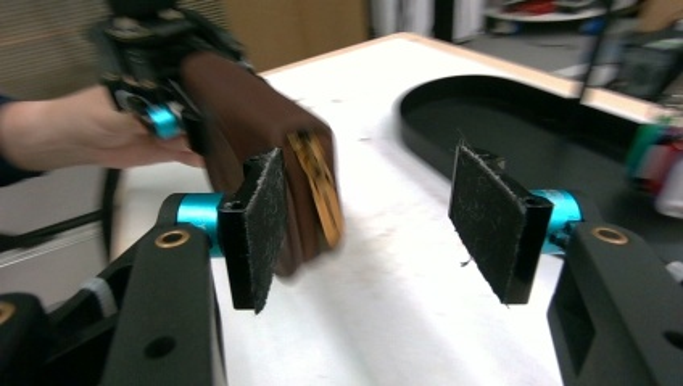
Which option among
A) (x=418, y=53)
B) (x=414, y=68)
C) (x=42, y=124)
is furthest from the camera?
(x=418, y=53)

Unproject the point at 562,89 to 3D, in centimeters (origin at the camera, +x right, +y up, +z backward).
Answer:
(28.2, 13.2, -44.3)

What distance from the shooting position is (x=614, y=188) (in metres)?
0.280

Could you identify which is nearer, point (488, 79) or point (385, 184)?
point (385, 184)

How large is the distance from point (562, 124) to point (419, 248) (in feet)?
0.706

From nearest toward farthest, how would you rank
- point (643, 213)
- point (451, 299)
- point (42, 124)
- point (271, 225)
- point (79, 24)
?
1. point (271, 225)
2. point (451, 299)
3. point (643, 213)
4. point (42, 124)
5. point (79, 24)

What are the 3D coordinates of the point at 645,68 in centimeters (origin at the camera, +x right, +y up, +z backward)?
(106.4, 43.6, -121.8)

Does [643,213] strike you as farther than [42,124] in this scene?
No

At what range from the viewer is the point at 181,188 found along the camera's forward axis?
368mm

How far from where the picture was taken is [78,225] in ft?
4.853

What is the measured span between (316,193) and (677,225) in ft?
0.878

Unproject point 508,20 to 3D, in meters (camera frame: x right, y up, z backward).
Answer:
(1.181, 1.222, -2.459)

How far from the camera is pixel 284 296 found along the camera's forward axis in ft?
0.801

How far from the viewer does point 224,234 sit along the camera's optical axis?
7.4 cm

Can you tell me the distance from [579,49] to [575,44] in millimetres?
94

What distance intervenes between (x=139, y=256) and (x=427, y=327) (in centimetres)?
18.6

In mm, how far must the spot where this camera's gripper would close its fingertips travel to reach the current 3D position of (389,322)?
131

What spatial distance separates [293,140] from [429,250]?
163 mm

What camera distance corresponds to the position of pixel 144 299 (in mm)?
56

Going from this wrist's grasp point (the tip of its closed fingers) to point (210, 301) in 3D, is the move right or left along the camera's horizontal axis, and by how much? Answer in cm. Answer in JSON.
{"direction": "left", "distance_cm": 3.0}

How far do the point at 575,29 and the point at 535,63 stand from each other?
27.98 inches

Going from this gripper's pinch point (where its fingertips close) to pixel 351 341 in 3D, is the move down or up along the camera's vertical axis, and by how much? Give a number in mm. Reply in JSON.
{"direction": "down", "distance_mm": 84}

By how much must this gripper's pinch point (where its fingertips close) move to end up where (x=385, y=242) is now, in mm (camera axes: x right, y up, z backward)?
(26, -32, -158)

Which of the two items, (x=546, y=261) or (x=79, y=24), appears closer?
(x=546, y=261)

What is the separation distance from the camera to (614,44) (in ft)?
6.991

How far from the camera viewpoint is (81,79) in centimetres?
178.0

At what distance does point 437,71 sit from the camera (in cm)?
52.5
